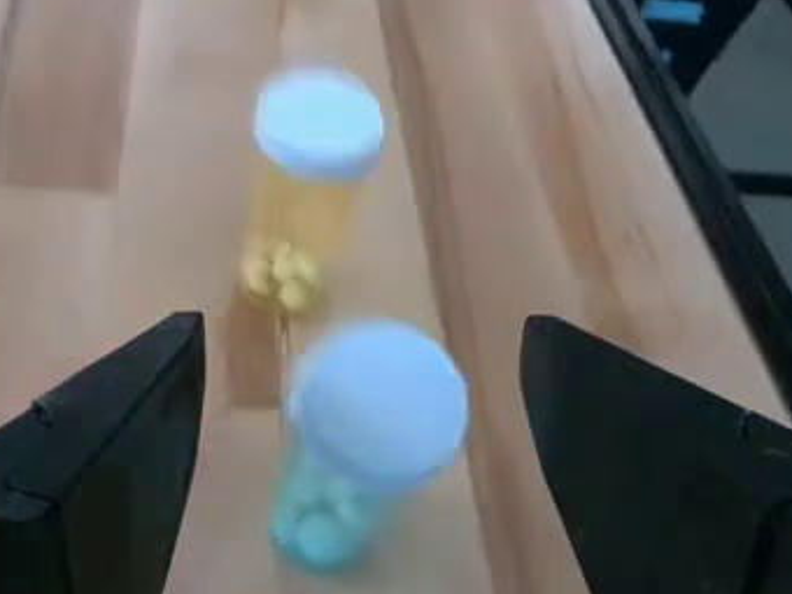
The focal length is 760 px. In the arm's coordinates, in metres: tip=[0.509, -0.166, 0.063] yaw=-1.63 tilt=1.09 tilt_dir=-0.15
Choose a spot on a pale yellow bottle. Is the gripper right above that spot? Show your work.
Pale yellow bottle: at (317, 112)
Spot straight below the gripper: (364, 388)
Error right in the picture ≈ -0.007 m
Error up in the picture ≈ 0.062 m
Picture right, in the arm's axes = (cos(yaw), sin(yaw)) = (cos(-1.63), sin(-1.63)) = (-0.059, -0.998)
Picture up, in the arm's axes = (-sin(yaw), cos(yaw)) = (0.998, -0.059)
Move = error right · picture right + error up · picture up = -0.007 · (-0.059, -0.998) + 0.062 · (0.998, -0.059) = (0.062, 0.003) m
New position = tip + move = (0.509, -0.166) + (0.062, 0.003) = (0.571, -0.163) m
Length of the move = √(0.062² + 0.003²) = 0.062 m
Lined up (within 0.02 m)? 0.062 ≥ 0.02, so no
